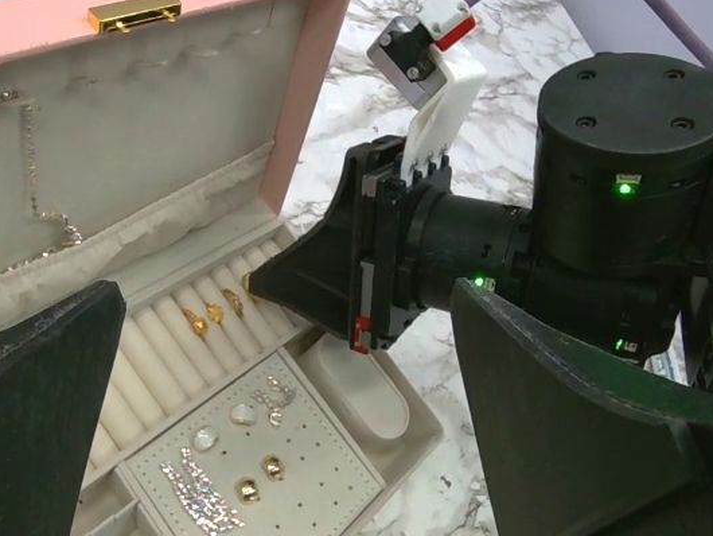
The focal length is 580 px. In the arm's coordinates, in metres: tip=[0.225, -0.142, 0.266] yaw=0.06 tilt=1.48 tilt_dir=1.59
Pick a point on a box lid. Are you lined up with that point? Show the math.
Box lid: pixel (167, 108)
Spot straight below the gripper: (158, 451)
Error right in the image ≈ -0.033 m
Error up in the image ≈ 0.120 m
Image right, in the arm's axes = (cos(yaw), sin(yaw)) = (cos(0.06), sin(0.06)) = (0.998, 0.060)
Image up, in the arm's axes = (-sin(yaw), cos(yaw)) = (-0.060, 0.998)
Move = error right × image right + error up × image up = -0.033 × (0.998, 0.060) + 0.120 × (-0.060, 0.998) = (-0.040, 0.118) m
Target = tip + move = (0.225, -0.142) + (-0.040, 0.118) = (0.185, -0.024) m
Length of the move = √((-0.040)² + 0.118²) = 0.125 m
Lined up (within 0.02 m)? 0.125 ≥ 0.02, so no
